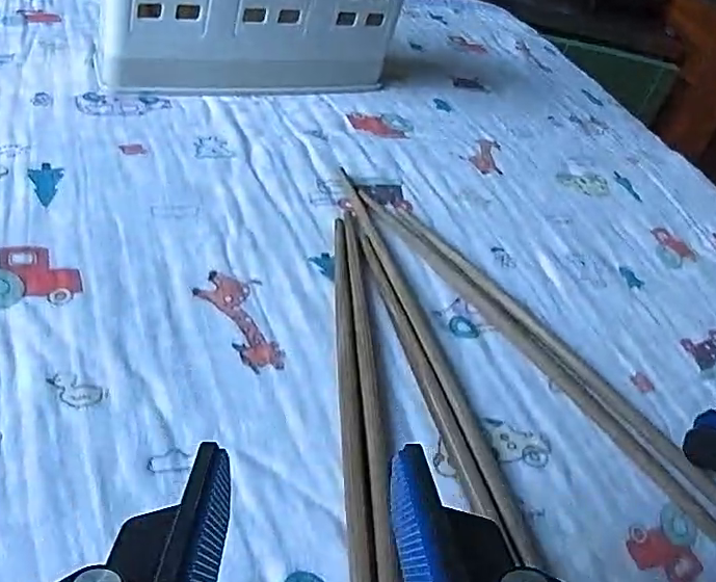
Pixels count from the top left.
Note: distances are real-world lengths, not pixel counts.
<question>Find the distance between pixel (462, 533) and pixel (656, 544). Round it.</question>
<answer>Pixel (462, 533) and pixel (656, 544) sit about 18 centimeters from each other.</answer>
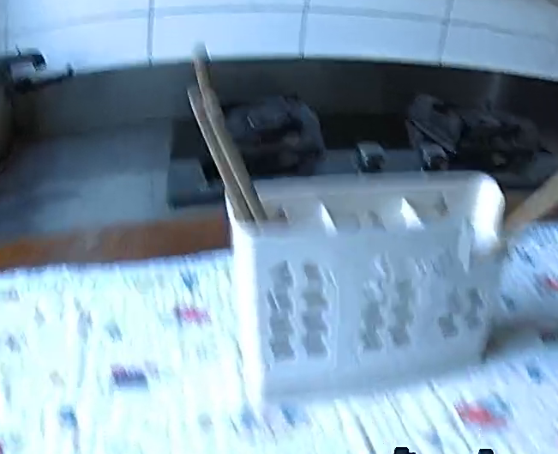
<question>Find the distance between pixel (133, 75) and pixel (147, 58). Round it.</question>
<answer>Pixel (133, 75) and pixel (147, 58) sit about 5 centimeters from each other.</answer>
